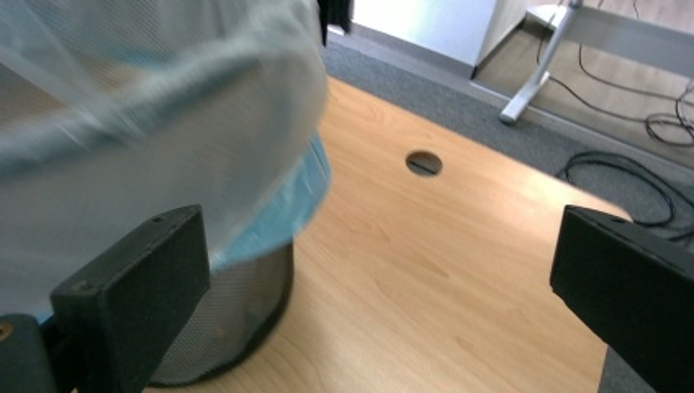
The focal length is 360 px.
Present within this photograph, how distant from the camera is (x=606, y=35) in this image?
1.505m

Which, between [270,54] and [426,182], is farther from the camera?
[426,182]

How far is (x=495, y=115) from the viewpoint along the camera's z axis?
165.0 cm

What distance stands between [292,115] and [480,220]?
13.10 inches

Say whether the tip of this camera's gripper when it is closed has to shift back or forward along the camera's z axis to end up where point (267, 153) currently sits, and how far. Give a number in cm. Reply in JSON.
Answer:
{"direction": "forward", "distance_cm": 3.9}

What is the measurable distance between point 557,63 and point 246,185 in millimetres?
2352

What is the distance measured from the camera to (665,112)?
1.731 m

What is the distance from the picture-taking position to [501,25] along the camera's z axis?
72.32 inches

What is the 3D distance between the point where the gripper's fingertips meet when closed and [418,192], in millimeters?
342

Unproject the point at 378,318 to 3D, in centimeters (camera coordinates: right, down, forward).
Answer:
(3.1, 11.6, 33.7)

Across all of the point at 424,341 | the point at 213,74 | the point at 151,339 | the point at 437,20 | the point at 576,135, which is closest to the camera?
the point at 151,339

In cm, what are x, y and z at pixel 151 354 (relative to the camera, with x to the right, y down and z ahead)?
(-3.6, 2.9, 6.5)

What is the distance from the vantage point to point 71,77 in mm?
257

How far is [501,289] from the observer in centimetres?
36.3

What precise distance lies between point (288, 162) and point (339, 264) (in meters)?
0.221

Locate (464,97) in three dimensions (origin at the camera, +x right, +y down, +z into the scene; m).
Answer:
(0.576, -0.483, 1.738)

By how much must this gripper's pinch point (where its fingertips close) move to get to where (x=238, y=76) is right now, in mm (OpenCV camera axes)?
(-44, -46, 3)

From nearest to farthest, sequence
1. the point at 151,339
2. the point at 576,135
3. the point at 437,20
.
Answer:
the point at 151,339 < the point at 576,135 < the point at 437,20

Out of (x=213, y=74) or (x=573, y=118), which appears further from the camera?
(x=573, y=118)

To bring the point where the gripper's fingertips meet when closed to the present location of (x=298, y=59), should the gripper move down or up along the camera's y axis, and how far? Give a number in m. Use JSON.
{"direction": "up", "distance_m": 0.055}

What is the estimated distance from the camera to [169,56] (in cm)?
27.6

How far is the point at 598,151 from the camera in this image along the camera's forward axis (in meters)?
1.519

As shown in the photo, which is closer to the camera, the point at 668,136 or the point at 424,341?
the point at 424,341

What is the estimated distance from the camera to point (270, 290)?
0.308m

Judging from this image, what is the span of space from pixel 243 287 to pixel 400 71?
1.807 metres

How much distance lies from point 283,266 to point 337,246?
0.079 metres

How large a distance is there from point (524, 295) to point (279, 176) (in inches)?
12.01
